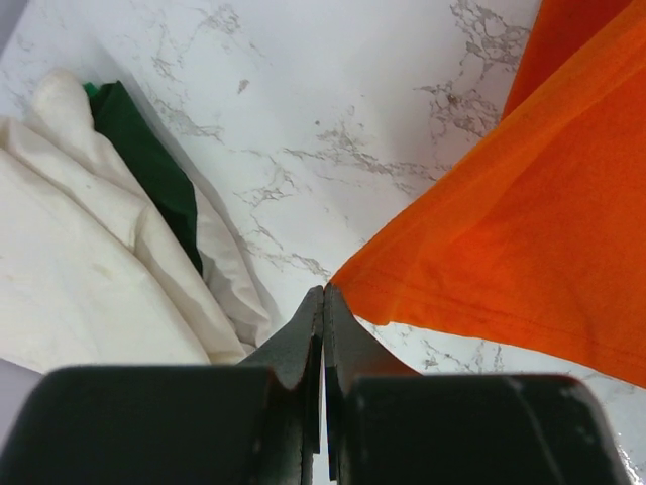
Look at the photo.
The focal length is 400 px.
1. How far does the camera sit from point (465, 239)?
around 10.6 inches
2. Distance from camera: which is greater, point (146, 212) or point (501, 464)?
point (146, 212)
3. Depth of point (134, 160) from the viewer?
around 11.5 inches
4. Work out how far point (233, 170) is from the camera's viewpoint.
around 12.2 inches
